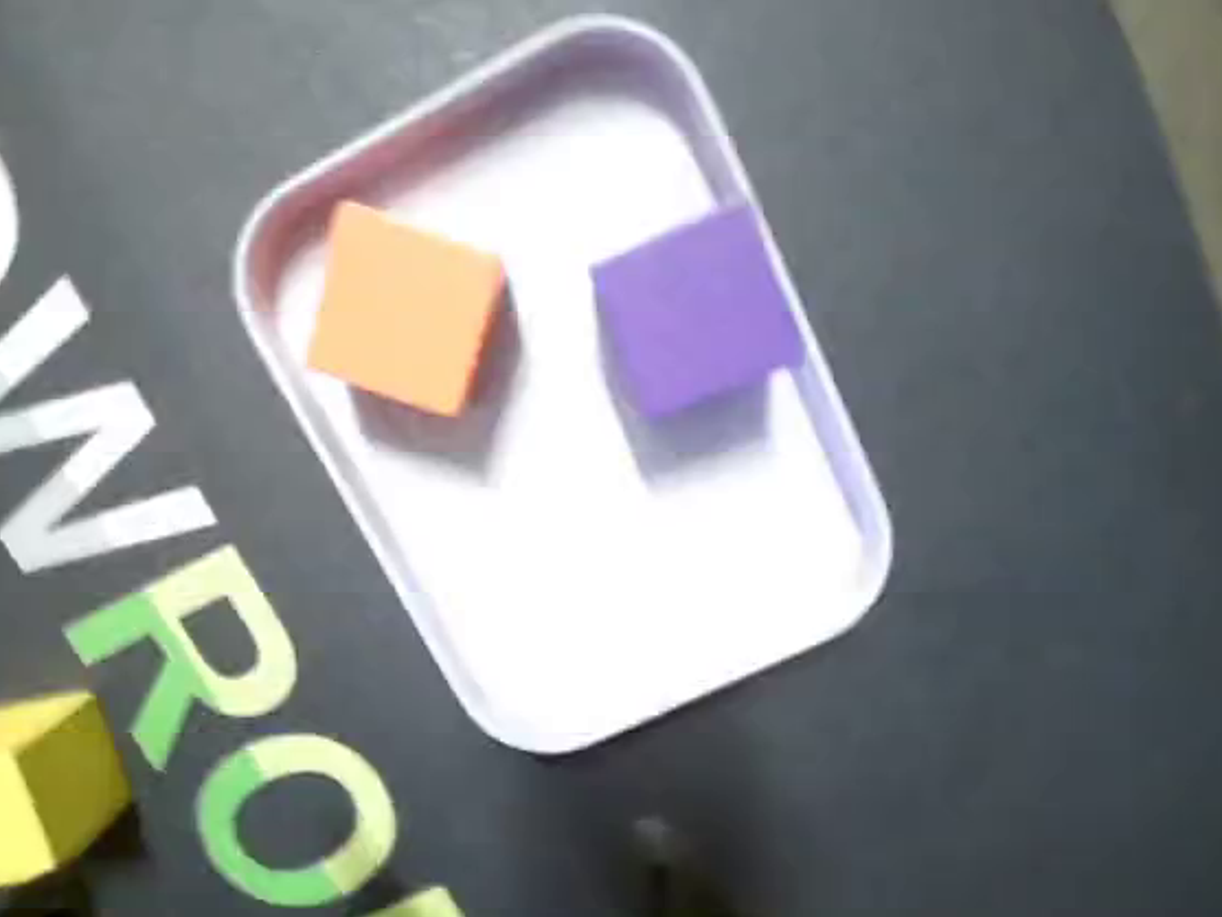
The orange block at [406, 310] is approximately 2.4 centimetres in width.
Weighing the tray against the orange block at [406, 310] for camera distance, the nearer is the orange block.
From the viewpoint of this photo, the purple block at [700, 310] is 10.4 centimetres away.
